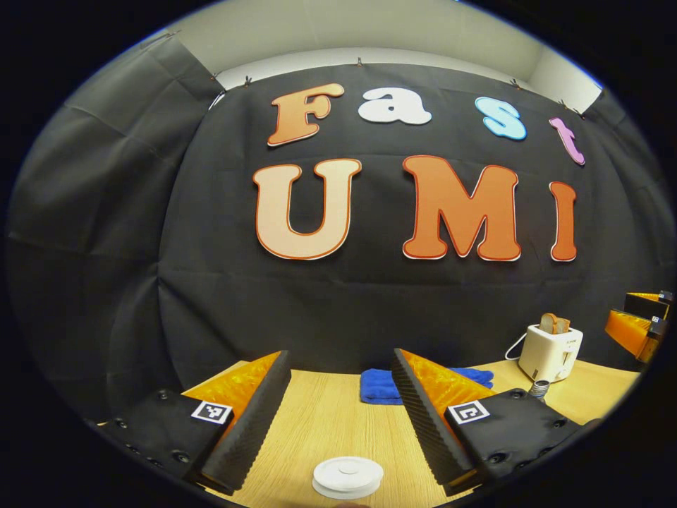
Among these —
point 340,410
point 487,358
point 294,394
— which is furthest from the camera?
point 487,358

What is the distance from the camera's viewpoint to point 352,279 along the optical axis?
606mm

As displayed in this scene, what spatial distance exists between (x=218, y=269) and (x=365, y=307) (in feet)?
1.543

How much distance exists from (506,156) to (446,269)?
51.1cm

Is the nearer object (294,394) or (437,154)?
(294,394)

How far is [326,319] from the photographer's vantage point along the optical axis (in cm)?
61.9

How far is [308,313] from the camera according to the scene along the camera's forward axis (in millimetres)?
625

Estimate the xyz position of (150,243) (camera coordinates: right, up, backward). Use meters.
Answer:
(-0.599, 0.045, -0.537)

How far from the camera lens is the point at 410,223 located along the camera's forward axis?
1.882ft

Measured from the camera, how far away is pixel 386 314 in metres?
0.591

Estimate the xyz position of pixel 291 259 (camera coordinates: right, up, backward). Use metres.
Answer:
(-0.133, -0.017, -0.629)

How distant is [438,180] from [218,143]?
75.3 centimetres

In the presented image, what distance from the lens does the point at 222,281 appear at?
0.640 m

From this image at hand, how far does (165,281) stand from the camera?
0.581 metres

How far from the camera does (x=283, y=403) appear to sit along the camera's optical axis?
42.6 cm

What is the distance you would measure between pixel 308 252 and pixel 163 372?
2.327 feet

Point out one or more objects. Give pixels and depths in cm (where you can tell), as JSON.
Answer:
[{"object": "white teacup lid", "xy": [348, 477]}, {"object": "white toaster", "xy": [548, 353]}, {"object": "wooden table", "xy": [323, 422], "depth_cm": 35.0}]
